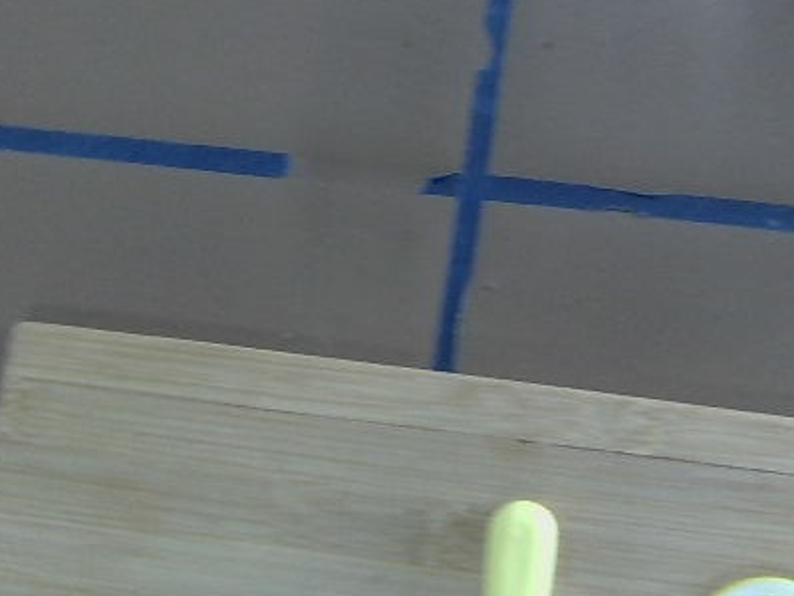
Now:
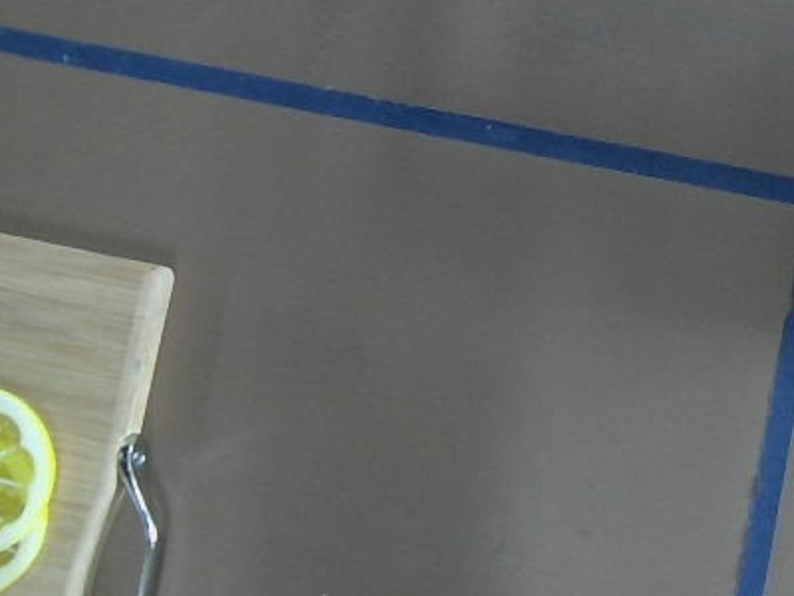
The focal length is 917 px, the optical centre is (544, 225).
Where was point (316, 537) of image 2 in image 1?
out of view
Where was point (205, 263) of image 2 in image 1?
out of view
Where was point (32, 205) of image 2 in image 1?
[757, 378]
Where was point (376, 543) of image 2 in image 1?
out of view
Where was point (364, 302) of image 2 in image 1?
out of view
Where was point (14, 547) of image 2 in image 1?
out of view
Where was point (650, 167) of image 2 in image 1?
out of view
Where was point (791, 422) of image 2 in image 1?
out of view
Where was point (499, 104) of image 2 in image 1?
out of view
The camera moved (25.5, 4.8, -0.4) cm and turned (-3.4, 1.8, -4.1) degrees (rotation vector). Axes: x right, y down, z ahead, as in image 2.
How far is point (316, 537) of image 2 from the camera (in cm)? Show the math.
Match in image 1: out of view, so can't triangulate
Depth ≈ 33.8 cm
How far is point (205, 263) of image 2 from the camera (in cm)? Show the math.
Match in image 1: out of view, so can't triangulate
Depth ≈ 34.3 cm
